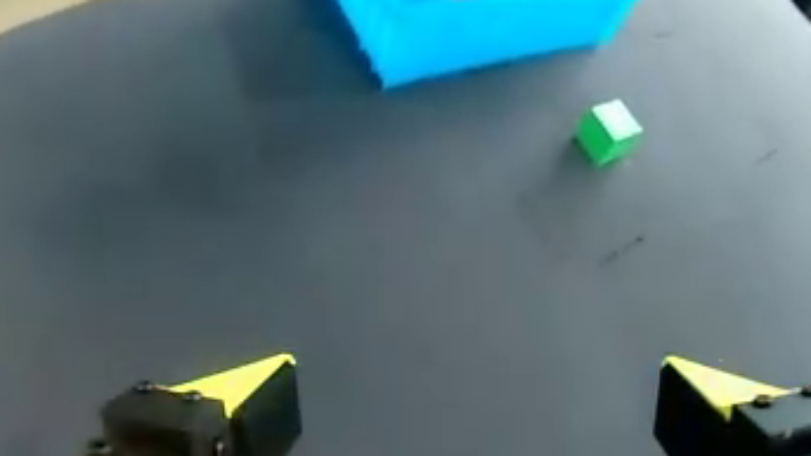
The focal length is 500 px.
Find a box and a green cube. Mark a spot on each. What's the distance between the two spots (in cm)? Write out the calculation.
Box: pixel (502, 29), depth: about 33.3 cm
Green cube: pixel (608, 128), depth: about 32.3 cm
Difference in the image plane: about 9.9 cm
Depth difference = 33.3 - 32.3 = 1.0 cm
Distance = sqrt(difference in the image plane^2 + depth difference^2) = sqrt(9.9^2 + 1.0^2) = 10.0 cm
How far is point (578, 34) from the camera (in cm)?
39.0
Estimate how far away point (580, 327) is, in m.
0.27
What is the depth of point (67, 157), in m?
0.23
